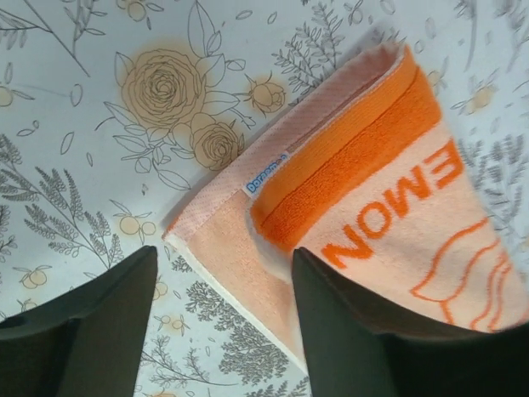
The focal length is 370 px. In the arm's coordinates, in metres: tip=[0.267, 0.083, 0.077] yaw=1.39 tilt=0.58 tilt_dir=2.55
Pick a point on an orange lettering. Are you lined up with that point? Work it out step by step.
Orange lettering: at (415, 186)
Where the gripper would land: (197, 204)
Gap right in the image ≈ 0.142 m
Gap up in the image ≈ 0.002 m
Image right, in the arm's axes = (cos(yaw), sin(yaw)) = (cos(1.39), sin(1.39)) = (0.180, 0.984)
Image up, in the arm's axes = (-sin(yaw), cos(yaw)) = (-0.984, 0.180)
Move = gap right × image right + gap up × image up = 0.142 × (0.180, 0.984) + 0.002 × (-0.984, 0.180) = (0.024, 0.140) m
Target = tip + move = (0.267, 0.083) + (0.024, 0.140) = (0.291, 0.223) m
Length of the move = √(0.024² + 0.140²) = 0.142 m
Lined up (within 0.02 m)? 0.142 ≥ 0.02, so no
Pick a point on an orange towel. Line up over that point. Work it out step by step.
Orange towel: at (367, 199)
Where the gripper would land: (197, 204)
Gap right in the image ≈ 0.106 m
Gap up in the image ≈ -0.004 m
Image right, in the arm's axes = (cos(yaw), sin(yaw)) = (cos(1.39), sin(1.39)) = (0.180, 0.984)
Image up, in the arm's axes = (-sin(yaw), cos(yaw)) = (-0.984, 0.180)
Move = gap right × image right + gap up × image up = 0.106 × (0.180, 0.984) + (-0.004) × (-0.984, 0.180) = (0.023, 0.104) m
Target = tip + move = (0.267, 0.083) + (0.023, 0.104) = (0.290, 0.187) m
Length of the move = √(0.023² + 0.104²) = 0.107 m
Already lined up (within 0.02 m)? 0.107 ≥ 0.02, so no
